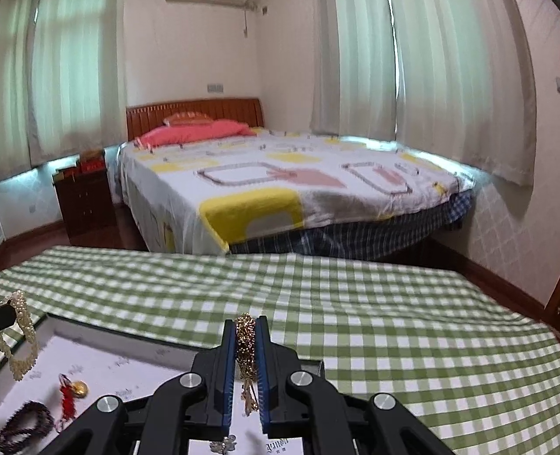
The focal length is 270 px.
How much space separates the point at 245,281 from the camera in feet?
1.30

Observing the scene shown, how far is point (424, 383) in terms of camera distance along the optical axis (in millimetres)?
212

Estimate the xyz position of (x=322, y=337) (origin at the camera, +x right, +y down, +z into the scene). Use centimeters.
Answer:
(4.8, 11.7, 27.0)

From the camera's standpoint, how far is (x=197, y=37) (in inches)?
83.86

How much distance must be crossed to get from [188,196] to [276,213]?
0.603ft

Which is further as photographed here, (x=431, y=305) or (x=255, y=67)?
(x=255, y=67)

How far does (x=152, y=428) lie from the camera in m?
0.04

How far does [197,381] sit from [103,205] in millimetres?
2215

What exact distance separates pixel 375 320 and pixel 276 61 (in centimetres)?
271.9

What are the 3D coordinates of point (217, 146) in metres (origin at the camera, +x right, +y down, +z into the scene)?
(-0.341, -0.464, 1.454)

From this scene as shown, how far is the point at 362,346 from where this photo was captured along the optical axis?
0.26m

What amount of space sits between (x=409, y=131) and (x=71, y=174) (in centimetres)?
235.8

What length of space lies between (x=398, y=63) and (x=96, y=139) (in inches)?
93.55

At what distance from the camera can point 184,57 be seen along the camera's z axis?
2141mm

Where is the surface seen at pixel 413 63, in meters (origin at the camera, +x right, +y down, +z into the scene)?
(0.824, -0.992, 1.242)

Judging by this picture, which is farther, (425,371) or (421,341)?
(421,341)

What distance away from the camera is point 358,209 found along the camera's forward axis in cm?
69.1

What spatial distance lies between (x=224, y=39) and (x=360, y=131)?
1797mm

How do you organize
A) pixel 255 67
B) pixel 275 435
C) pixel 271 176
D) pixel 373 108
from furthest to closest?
pixel 255 67 → pixel 373 108 → pixel 271 176 → pixel 275 435

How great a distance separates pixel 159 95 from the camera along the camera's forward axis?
7.017 feet

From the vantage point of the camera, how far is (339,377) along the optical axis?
0.23 metres

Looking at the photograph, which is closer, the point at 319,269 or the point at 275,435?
the point at 275,435

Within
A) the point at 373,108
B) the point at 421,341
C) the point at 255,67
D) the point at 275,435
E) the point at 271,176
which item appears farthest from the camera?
the point at 255,67
